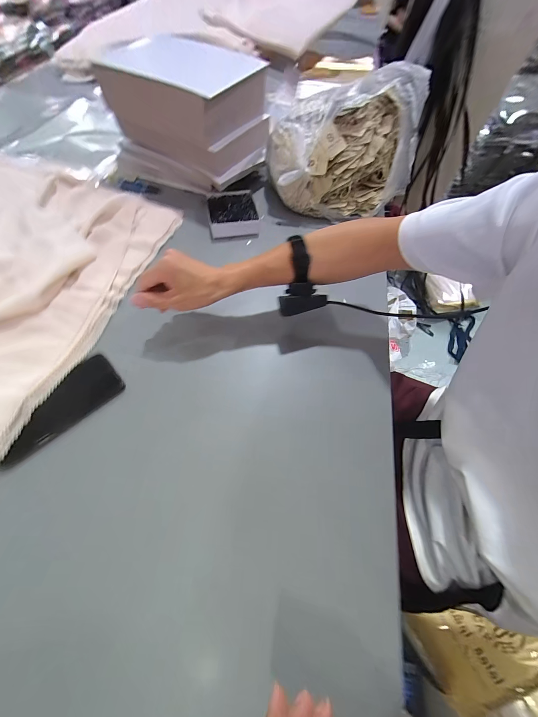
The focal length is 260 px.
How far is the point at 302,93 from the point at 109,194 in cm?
78.6

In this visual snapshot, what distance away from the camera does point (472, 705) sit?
2.004 feet

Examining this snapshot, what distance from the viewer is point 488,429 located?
11.99 inches

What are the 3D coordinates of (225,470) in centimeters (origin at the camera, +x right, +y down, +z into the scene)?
(-7.1, 18.2, 42.2)

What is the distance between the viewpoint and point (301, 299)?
1.229ft

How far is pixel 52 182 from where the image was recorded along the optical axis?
58.0 centimetres

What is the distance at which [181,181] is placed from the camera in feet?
1.948

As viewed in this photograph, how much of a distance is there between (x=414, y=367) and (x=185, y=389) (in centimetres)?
110.1

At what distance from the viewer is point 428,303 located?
126.1 centimetres

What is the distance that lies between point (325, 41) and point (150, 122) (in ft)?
4.059

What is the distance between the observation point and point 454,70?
2.620ft

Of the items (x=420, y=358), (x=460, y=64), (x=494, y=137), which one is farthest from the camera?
(x=494, y=137)

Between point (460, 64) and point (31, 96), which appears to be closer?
point (460, 64)

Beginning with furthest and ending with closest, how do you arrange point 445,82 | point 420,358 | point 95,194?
point 420,358
point 445,82
point 95,194

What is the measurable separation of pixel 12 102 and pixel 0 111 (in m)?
0.053

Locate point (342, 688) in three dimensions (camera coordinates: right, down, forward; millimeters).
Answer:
(72, 319, 251)

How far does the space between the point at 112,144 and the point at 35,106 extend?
1.860 feet

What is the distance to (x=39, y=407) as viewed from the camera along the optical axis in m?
0.350

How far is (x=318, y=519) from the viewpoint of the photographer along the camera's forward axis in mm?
386

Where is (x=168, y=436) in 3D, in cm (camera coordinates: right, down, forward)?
(-16.2, 12.5, 41.8)

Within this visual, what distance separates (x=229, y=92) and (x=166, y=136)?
0.155m

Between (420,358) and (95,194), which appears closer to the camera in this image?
(95,194)

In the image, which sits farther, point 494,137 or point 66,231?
point 494,137
